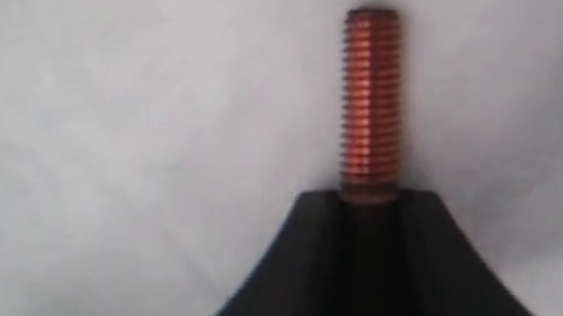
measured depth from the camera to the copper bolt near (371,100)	11 centimetres
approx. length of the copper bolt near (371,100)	3 centimetres
